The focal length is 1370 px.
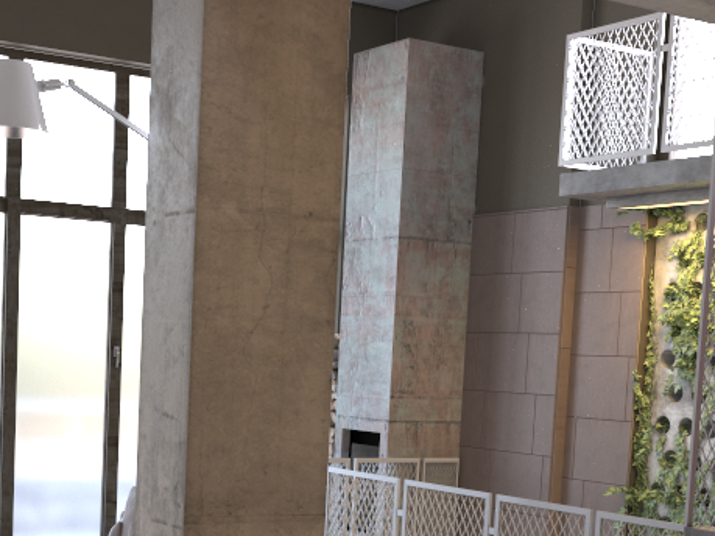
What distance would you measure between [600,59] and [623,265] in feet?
5.13

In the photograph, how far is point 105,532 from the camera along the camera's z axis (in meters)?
11.7

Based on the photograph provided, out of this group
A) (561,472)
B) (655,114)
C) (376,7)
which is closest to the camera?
(655,114)

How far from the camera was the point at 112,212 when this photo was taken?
11883 mm

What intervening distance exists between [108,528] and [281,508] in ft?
25.7

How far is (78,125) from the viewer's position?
11805 mm

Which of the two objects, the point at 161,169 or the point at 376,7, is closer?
the point at 161,169

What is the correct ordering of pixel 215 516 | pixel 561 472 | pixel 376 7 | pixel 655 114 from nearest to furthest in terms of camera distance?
pixel 215 516 → pixel 655 114 → pixel 561 472 → pixel 376 7

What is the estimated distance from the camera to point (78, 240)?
11.8 metres

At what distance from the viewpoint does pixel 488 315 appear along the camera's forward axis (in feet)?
39.6

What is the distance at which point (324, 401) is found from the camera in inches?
173

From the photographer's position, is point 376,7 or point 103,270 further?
point 376,7

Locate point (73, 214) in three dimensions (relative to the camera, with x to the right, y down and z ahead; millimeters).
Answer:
(-2409, -461, 11675)

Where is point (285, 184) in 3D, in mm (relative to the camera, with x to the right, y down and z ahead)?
(-225, -254, 4335)

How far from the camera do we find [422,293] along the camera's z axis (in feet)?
39.4

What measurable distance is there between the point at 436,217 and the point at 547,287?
122 cm

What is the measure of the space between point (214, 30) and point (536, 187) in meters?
7.79

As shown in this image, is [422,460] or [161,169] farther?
[422,460]

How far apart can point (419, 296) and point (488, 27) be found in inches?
94.5

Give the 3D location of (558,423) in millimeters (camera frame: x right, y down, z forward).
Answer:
(1641, 1272, 11319)

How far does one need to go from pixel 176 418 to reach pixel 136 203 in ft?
26.6

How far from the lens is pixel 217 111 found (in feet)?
13.8

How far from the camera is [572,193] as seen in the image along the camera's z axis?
1033 cm
